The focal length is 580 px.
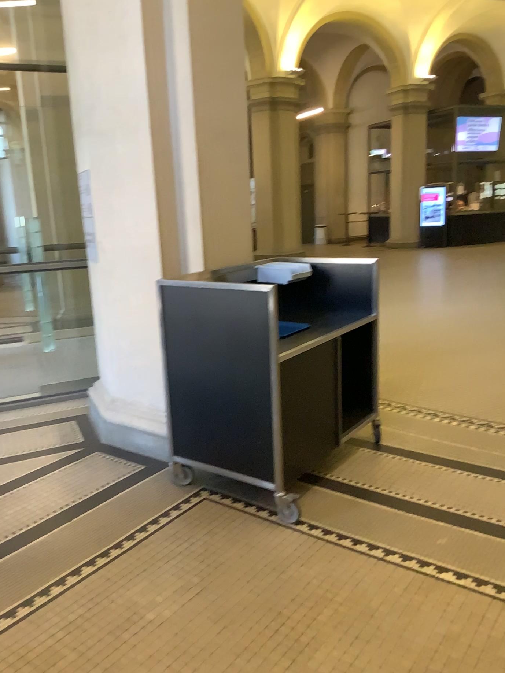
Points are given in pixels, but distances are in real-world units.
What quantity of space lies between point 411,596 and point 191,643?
2.89 feet

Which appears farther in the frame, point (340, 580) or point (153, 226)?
point (153, 226)

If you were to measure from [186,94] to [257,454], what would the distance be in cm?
210

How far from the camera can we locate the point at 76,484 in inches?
134

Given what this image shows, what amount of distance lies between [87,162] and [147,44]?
815mm

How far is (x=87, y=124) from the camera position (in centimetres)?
364

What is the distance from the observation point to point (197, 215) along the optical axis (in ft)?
11.6

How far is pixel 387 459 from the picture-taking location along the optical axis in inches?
140

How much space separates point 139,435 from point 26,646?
5.69 ft

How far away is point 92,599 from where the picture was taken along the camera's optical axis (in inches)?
94.9

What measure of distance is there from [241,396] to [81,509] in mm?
1065

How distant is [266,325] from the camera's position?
2758 mm

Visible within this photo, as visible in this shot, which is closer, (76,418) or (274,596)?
(274,596)

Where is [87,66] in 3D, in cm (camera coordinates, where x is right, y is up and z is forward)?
(-101, 165, 353)

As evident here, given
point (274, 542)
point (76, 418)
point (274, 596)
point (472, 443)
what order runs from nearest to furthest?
point (274, 596) → point (274, 542) → point (472, 443) → point (76, 418)

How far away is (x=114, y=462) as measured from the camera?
3703mm

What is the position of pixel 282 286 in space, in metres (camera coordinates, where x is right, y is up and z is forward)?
(0.20, 0.33, 3.81)

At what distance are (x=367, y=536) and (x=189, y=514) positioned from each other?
906 mm

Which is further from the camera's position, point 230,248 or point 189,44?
point 230,248

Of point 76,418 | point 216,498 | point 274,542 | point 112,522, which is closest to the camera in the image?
point 274,542

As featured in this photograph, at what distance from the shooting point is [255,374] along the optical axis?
9.39 feet

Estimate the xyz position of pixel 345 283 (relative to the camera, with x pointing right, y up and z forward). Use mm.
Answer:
(607, 343, 3801)

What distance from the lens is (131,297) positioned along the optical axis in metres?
3.73
